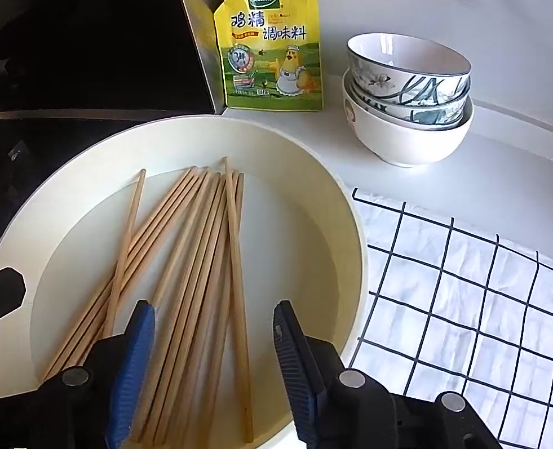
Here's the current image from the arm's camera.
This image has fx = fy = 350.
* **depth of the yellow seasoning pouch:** 36.6 centimeters
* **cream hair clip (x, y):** not in view
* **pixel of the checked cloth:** x=492, y=327
